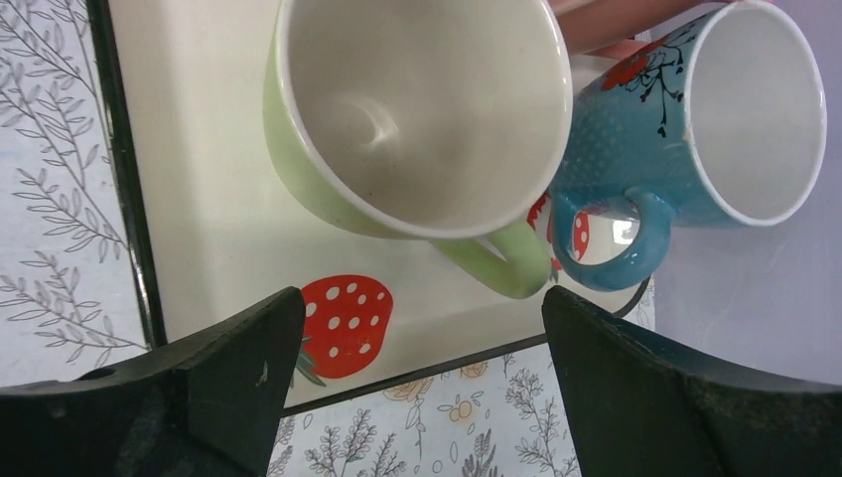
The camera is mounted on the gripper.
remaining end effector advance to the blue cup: 1.2 inches
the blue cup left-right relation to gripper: right
